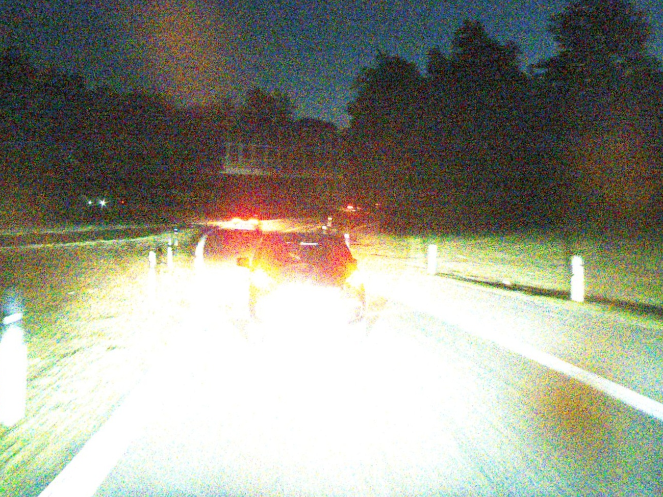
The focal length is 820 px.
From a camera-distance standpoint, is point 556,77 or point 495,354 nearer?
point 495,354

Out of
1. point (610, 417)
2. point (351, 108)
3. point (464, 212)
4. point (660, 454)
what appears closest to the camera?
point (660, 454)

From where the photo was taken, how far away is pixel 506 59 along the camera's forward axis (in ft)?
186

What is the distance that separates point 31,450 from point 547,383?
492 cm

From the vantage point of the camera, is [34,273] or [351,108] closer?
[34,273]

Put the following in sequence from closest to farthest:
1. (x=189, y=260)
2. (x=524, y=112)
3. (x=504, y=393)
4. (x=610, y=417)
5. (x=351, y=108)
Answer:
(x=610, y=417) < (x=504, y=393) < (x=189, y=260) < (x=524, y=112) < (x=351, y=108)

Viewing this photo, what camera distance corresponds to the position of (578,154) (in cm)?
5235

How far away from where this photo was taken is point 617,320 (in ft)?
47.1

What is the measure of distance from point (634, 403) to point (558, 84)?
4337cm

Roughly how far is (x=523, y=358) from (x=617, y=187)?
129ft

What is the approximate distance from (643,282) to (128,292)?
15.2 meters

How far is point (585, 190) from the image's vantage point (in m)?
47.2

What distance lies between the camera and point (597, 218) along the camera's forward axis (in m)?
46.3

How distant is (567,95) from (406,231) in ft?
45.6

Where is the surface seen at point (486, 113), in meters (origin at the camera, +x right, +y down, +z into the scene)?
(8.80, -7.31, 46.29)

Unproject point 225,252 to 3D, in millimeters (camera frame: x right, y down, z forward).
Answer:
(-4965, 188, 38843)

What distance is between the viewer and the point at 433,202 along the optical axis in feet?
170

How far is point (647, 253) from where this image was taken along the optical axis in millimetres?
30846

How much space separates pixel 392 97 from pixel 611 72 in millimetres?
16126

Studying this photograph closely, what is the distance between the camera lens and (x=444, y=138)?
50897mm

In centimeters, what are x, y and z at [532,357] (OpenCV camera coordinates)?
(247, 128, 1006)

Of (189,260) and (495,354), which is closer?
(495,354)

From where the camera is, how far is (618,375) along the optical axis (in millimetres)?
8722
